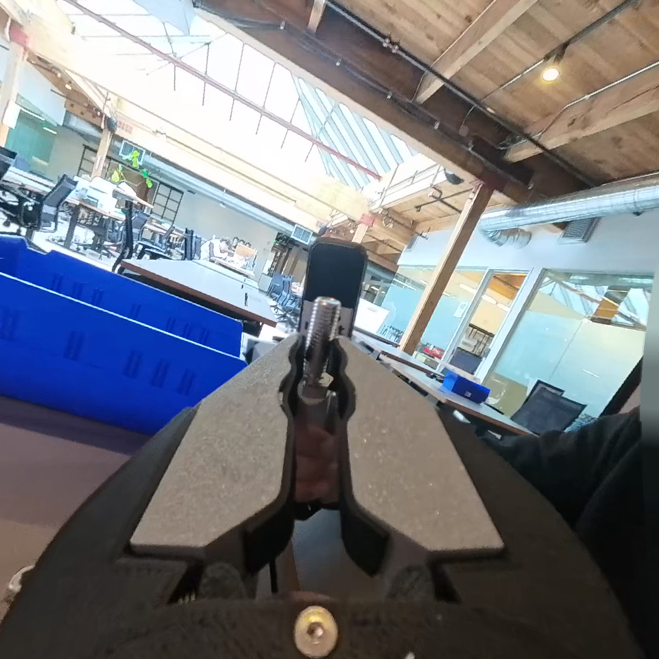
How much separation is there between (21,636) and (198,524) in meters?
0.027

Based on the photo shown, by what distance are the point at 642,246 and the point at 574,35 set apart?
76.19 inches

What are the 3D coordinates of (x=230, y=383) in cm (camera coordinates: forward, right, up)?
(10.2, -2.8, -1.6)

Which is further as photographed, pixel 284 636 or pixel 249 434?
pixel 249 434

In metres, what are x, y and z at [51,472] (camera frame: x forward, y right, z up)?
(0.239, -0.191, -0.101)

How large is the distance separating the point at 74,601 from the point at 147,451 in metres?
0.031

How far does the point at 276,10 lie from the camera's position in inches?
147.87

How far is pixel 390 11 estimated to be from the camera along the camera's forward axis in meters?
3.581

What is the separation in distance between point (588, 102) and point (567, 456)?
4.221 meters

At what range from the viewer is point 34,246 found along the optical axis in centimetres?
390.3

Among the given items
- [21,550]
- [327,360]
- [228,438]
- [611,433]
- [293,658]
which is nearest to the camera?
[293,658]

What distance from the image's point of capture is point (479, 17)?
3.288 meters

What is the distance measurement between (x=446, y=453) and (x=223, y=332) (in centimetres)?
47.8

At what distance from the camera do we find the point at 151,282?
183.6cm

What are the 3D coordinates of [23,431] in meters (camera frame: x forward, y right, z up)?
(0.269, -0.233, -0.080)

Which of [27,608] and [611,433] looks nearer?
[27,608]

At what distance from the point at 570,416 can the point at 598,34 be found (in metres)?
2.770

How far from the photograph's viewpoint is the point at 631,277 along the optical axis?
3.978 meters

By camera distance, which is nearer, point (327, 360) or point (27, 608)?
point (27, 608)

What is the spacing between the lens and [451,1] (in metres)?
3.271

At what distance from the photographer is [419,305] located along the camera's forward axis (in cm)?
486.1

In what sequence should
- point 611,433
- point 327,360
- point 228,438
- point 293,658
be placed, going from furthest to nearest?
1. point 611,433
2. point 327,360
3. point 228,438
4. point 293,658

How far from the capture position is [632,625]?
0.910 ft
